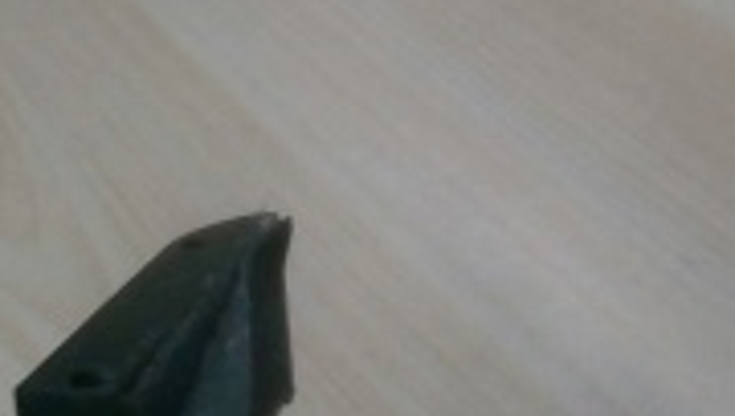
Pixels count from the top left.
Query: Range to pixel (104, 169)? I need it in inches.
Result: 7.4 inches
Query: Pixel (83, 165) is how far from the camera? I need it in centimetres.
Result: 18.9 centimetres
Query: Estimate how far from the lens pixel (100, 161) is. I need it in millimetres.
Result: 188 millimetres
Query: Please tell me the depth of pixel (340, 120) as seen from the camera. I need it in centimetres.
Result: 18.2 centimetres
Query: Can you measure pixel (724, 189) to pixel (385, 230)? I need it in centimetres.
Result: 6.4 centimetres
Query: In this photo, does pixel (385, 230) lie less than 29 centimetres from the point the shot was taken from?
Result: Yes
